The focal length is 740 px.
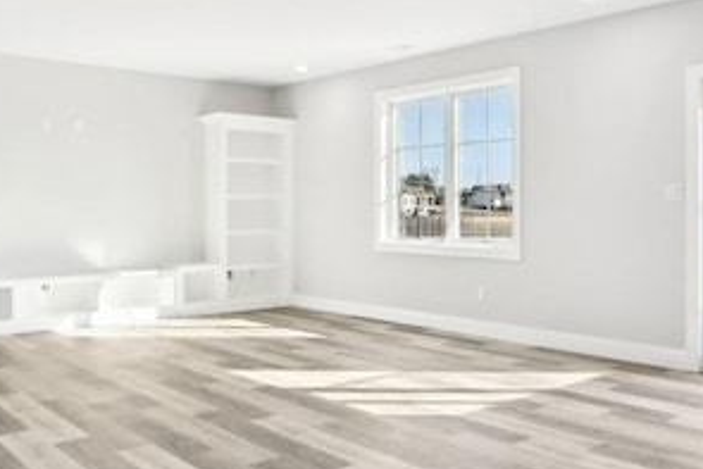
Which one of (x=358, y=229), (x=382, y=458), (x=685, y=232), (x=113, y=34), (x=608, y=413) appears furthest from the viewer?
(x=358, y=229)

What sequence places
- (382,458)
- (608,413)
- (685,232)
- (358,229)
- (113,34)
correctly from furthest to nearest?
1. (358,229)
2. (113,34)
3. (685,232)
4. (608,413)
5. (382,458)

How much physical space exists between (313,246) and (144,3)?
374 centimetres

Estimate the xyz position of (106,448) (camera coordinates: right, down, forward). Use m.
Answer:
(-1.16, 1.02, 3.72)

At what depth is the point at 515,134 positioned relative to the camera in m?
6.22

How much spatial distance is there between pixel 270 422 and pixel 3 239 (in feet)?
14.5

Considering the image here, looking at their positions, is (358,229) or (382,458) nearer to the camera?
(382,458)

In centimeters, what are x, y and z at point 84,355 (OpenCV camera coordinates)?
(-204, 93, 601)

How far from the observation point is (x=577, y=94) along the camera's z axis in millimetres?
5731

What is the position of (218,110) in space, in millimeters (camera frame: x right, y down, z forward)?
(-1503, -1435, 8688)

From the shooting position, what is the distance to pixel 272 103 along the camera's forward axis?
9.11 metres

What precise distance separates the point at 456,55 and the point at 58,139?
13.2 feet

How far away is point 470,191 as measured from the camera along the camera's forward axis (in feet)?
22.5

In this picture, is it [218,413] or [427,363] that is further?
[427,363]

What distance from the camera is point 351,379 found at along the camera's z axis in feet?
16.5

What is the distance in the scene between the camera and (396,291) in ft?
24.4

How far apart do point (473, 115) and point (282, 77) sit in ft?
8.38

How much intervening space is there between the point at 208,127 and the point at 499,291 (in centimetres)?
399

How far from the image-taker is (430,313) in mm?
7093

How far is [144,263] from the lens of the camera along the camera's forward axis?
825 centimetres

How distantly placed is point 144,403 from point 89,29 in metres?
3.31

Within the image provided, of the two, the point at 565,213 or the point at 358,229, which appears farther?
the point at 358,229

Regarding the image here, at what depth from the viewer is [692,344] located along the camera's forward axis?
5.02 m
